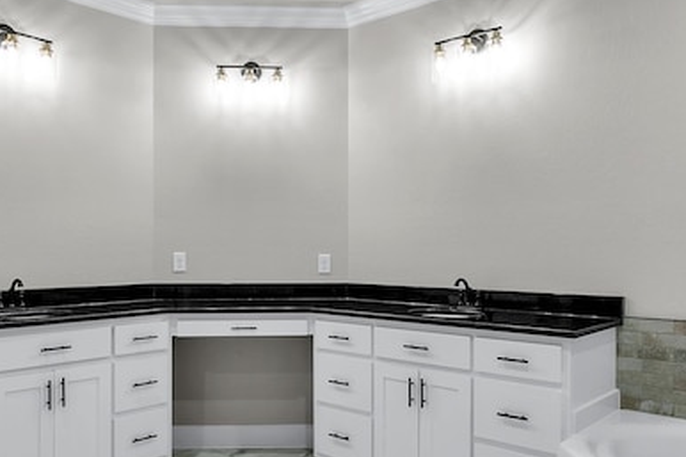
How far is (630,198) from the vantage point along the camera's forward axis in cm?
293

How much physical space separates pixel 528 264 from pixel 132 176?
2.40 metres

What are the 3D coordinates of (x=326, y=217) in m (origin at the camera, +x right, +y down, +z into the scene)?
(-0.10, -0.07, 4.12)

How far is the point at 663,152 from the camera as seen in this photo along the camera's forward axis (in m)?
2.83

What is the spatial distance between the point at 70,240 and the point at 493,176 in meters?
2.40

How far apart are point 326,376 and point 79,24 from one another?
2.46 m

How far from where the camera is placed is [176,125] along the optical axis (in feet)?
13.4

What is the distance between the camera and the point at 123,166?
3973mm

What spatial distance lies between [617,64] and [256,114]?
7.00 feet

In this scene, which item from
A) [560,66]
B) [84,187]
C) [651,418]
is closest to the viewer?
[651,418]

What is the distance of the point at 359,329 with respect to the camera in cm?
332

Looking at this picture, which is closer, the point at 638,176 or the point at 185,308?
the point at 638,176

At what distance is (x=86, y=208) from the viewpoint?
3807mm

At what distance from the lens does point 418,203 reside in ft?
12.5

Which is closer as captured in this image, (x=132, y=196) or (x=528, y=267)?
(x=528, y=267)

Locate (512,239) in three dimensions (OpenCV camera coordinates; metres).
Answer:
(0.89, 0.06, 3.38)

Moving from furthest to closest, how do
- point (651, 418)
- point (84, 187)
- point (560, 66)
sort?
1. point (84, 187)
2. point (560, 66)
3. point (651, 418)

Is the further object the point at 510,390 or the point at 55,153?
the point at 55,153

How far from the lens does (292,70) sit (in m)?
4.13

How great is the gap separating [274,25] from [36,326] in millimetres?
2280

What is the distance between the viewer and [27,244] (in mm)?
3559

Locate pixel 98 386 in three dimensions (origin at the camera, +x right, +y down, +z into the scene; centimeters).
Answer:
(-120, 78, 322)

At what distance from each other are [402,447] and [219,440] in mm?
1434
